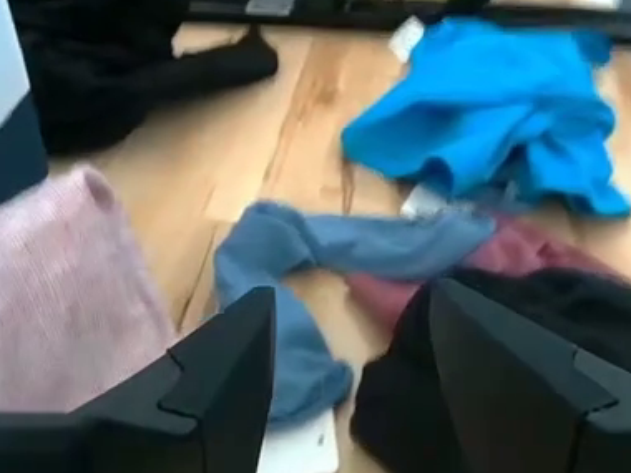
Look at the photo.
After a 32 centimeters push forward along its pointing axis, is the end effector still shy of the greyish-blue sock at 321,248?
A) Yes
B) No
B) No
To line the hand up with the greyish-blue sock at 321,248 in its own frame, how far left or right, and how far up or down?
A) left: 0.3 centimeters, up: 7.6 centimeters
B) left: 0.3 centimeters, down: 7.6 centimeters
B) left: 0.3 centimeters, down: 7.6 centimeters
